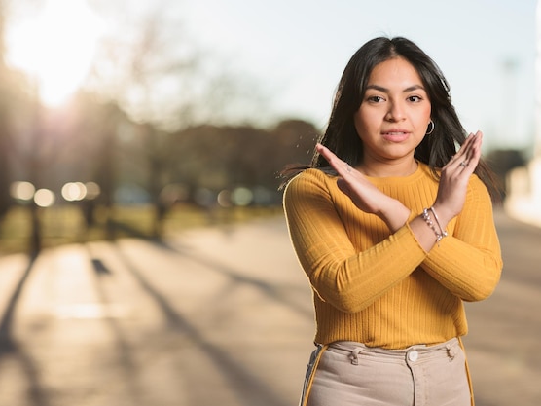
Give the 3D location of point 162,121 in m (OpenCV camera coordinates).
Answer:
(-4.12, -3.10, 35.93)

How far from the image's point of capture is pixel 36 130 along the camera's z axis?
75.9ft

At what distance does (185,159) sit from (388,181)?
191 feet

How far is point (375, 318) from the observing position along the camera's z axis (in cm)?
232

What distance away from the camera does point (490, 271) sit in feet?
7.69

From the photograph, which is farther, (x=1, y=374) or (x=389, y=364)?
(x=1, y=374)

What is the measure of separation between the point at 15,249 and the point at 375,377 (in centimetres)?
2172

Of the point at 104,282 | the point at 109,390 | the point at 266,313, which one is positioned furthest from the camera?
the point at 104,282

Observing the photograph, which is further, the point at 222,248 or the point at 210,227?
the point at 210,227

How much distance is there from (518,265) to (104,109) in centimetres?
1767

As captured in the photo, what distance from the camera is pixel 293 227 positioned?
7.91ft

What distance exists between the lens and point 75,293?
13.5 metres

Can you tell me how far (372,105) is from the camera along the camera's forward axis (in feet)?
7.72

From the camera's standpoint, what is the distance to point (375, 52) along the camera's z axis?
2.35m

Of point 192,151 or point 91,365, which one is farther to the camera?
point 192,151

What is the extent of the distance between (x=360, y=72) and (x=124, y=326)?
26.6 ft

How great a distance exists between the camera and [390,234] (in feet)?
7.59

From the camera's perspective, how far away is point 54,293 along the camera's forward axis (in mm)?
13480

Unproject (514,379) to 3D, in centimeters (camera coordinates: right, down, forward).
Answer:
(183, 132, 707)

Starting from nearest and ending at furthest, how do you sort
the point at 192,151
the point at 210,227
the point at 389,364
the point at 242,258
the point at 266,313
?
the point at 389,364 → the point at 266,313 → the point at 242,258 → the point at 210,227 → the point at 192,151

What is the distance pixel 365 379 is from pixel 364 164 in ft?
1.81

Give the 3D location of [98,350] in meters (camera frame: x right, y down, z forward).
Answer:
(-1.57, 1.34, 8.65)

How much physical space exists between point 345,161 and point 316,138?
1.86 feet
